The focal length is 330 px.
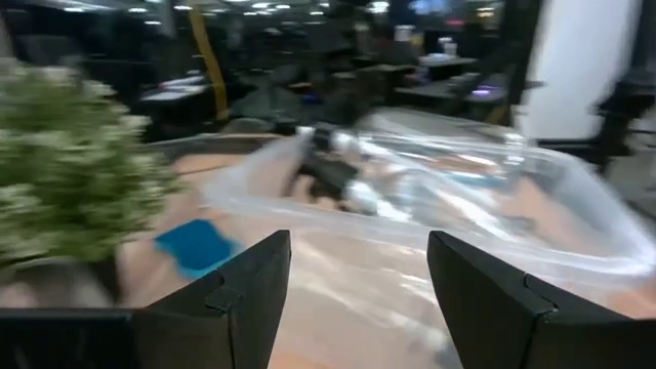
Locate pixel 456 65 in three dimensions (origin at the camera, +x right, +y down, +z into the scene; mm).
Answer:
(589, -577, 1549)

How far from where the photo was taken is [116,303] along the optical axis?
325 millimetres

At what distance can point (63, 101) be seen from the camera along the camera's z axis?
0.792 ft

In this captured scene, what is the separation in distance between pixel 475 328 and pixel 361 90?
0.392m

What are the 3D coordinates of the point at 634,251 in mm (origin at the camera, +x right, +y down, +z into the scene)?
(146, 30, 157)

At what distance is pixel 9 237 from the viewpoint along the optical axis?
21.1cm

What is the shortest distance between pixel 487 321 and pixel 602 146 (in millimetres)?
880

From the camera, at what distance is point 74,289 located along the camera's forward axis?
29.9 cm

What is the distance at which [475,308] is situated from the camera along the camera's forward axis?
7.8 centimetres

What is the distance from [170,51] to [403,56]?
122.09 inches

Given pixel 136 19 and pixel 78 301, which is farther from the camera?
pixel 136 19

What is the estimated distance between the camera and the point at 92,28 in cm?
293.3

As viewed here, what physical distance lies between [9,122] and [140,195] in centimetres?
9.1

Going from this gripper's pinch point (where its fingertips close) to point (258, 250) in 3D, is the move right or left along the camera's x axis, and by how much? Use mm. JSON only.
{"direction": "left", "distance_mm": 29}

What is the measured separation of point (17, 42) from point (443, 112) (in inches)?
146.15

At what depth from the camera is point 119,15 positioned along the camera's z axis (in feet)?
9.591

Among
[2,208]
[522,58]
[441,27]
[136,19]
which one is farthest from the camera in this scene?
[136,19]

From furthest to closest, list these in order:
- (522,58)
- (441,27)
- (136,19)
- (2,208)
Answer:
1. (136,19)
2. (441,27)
3. (522,58)
4. (2,208)

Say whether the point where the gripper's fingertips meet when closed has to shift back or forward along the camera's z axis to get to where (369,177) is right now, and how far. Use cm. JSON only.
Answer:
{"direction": "forward", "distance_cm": 13.5}

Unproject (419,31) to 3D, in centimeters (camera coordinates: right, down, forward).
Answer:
(43.6, -77.1, 162.3)

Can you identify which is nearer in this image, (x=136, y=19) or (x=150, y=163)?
(x=150, y=163)

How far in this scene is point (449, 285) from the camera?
3.56 inches

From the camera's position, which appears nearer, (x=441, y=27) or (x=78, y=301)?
(x=78, y=301)

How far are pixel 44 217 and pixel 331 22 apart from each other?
33.1cm

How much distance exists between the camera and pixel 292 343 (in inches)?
11.10

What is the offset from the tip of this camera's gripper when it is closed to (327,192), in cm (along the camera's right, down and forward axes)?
(-1.3, -1.6, 13.0)

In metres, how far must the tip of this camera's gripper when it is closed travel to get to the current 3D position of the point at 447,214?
0.134
